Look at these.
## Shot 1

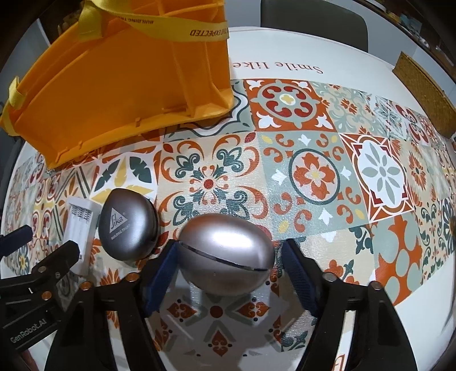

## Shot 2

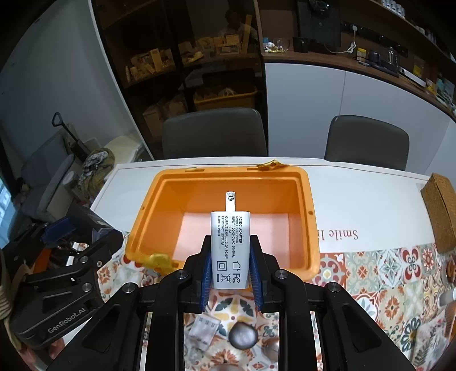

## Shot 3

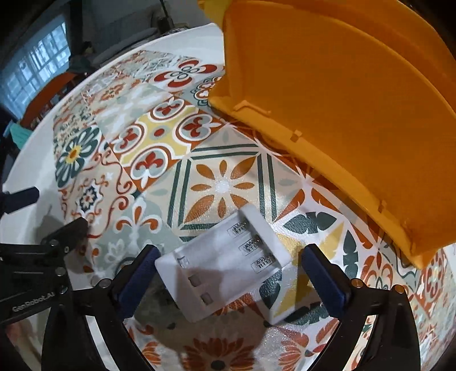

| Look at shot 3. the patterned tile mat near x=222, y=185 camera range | 13.4 cm |
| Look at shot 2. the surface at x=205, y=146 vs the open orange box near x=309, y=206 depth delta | 36.7 cm |
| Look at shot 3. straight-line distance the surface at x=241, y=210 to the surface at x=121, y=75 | 36.3 cm |
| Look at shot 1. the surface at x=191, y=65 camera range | 10.6 cm |
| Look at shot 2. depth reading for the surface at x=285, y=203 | 35.7 cm |
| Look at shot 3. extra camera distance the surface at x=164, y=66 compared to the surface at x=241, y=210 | 12.1 cm |
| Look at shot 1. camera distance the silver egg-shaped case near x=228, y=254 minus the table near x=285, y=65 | -11.4 cm |
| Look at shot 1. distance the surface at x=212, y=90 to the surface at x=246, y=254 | 13.8 cm |
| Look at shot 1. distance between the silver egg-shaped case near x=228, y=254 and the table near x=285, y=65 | 27.4 cm |
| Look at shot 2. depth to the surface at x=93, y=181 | 102.0 cm |
